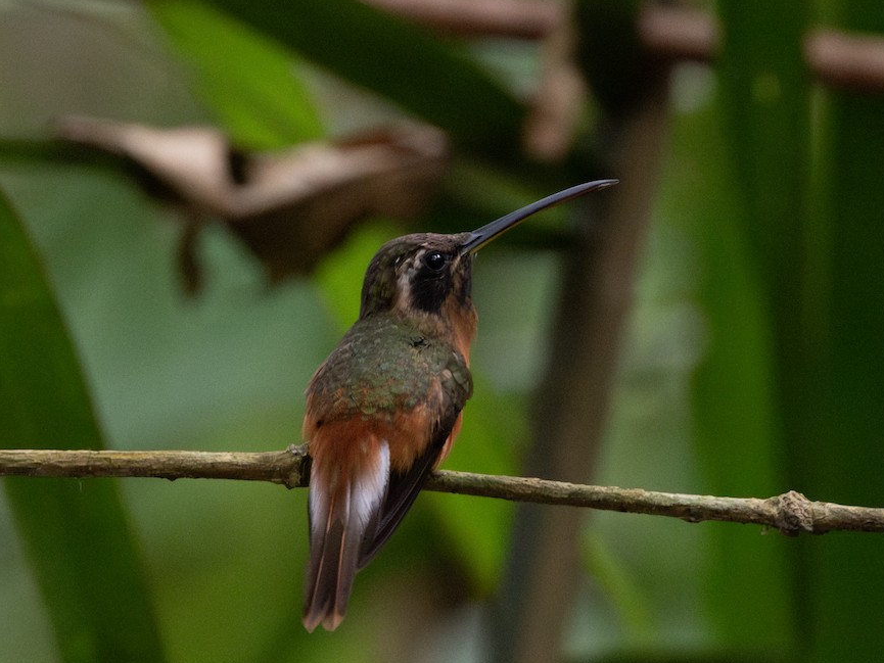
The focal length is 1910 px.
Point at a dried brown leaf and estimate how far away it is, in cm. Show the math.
Position in the image: (280, 181)
Edge pixels: (62, 137), (430, 195)
Size in pixels = √((430 - 62)² + (195 - 137)²) = 373 px
Physical size ≈ 6.0 cm
Depth = focal length · physical size / size in pixels = 1910 · 6.0 / 373 = 30.7 cm
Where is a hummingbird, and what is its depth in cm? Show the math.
Position in the image: (391, 400)
Edge pixels: (304, 624), (543, 198)
Size in pixels = √((543 - 304)² + (624 - 198)²) = 488 px
Physical size ≈ 7.0 cm
Depth = focal length · physical size / size in pixels = 1910 · 7.0 / 488 = 27.4 cm
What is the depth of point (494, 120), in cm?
30.2
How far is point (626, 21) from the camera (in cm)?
29.6
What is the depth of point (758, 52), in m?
0.275
